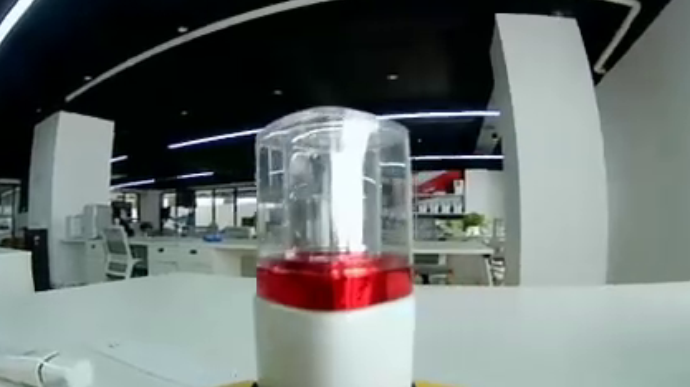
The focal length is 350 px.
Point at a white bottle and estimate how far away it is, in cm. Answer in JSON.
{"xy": [333, 303], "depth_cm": 8.7}
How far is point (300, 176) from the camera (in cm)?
9.0
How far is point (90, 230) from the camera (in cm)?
333.0
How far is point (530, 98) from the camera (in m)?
2.01
